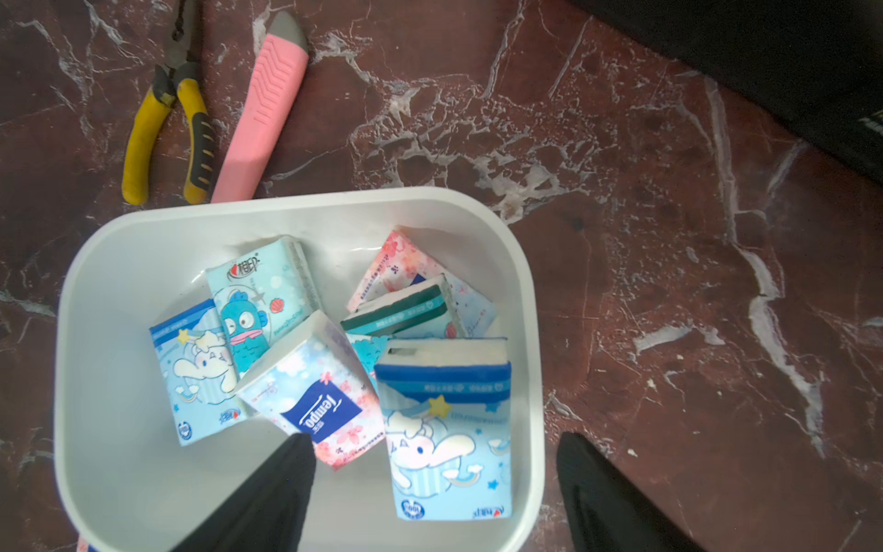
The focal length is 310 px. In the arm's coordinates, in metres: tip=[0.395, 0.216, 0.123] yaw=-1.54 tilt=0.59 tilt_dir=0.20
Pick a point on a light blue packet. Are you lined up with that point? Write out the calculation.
Light blue packet: pixel (444, 430)
Spot straight below the gripper: (442, 421)
Error right in the picture ≈ 0.001 m
Error up in the picture ≈ -0.004 m
Picture right, in the arm's axes = (cos(yaw), sin(yaw)) = (cos(-1.54), sin(-1.54)) = (0.031, -1.000)
Picture up, in the arm's axes = (-sin(yaw), cos(yaw)) = (1.000, 0.031)
Move = error right × picture right + error up × picture up = 0.001 × (0.031, -1.000) + (-0.004) × (1.000, 0.031) = (-0.004, -0.001) m
Goal = tip + move = (0.395, 0.216) + (-0.004, -0.001) = (0.391, 0.215) m
Length of the move = √((-0.004)² + (-0.001)²) = 0.004 m
Lined up (within 0.02 m)? 0.004 < 0.02, so yes
